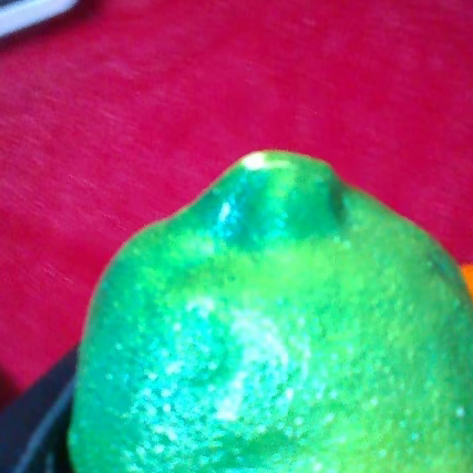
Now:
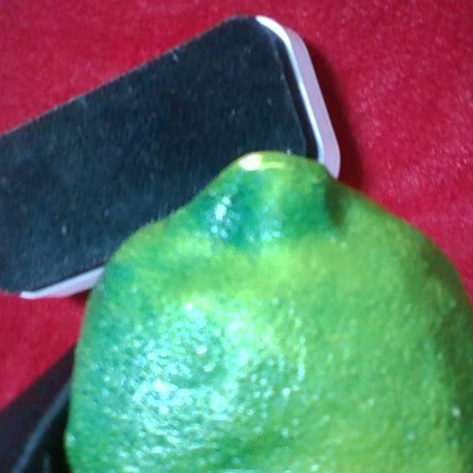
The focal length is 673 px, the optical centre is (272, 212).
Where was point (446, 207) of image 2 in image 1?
[165, 22]
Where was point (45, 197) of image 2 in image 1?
out of view
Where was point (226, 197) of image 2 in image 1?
moved
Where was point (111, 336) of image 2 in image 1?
moved
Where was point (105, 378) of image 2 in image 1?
moved
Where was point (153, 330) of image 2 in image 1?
moved
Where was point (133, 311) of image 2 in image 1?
moved
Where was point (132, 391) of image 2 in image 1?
moved
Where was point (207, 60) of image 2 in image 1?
out of view
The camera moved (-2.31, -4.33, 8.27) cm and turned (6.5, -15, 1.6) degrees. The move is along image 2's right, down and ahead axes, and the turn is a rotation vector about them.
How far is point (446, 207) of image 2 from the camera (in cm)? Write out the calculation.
In image 1: (165, 22)
Lens distortion: small
Corrected for the turn = (165, 22) rotated by (-6.5, 15, -1.6) degrees = (339, 104)
Shift in x = 339 - 446 = -107 px
Pixels from centre = 339 - 272 = 67 px
Depth = (focal length × move right - pixels from centre × move ahead) / shift = (673 × (-2.31) - 67 × 8.27) / (-107) = (-1554.63 - 554.09) / (-107) = -2108.72 / (-107) = 19.7 cm
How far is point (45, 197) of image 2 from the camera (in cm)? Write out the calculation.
In image 1: out of view, so can't triangulate
Depth ≈ 22.3 cm
